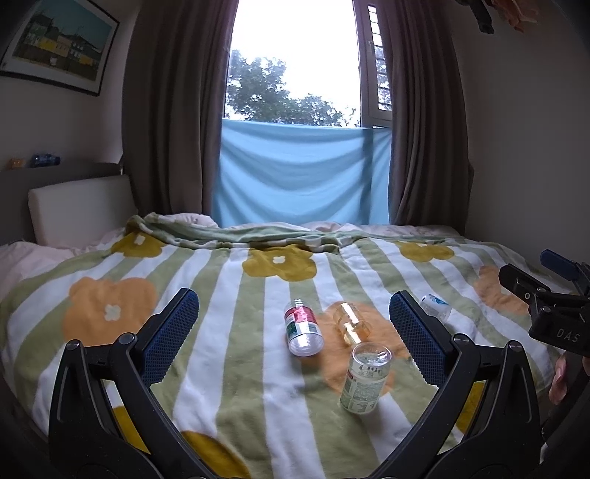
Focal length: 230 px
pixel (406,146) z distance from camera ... 117.4 centimeters.
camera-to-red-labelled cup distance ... 40.1 centimeters.
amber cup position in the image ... (351,322)
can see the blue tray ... False.
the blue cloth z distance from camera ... 131.4 centimeters.
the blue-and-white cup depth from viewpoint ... 43.1 centimeters.
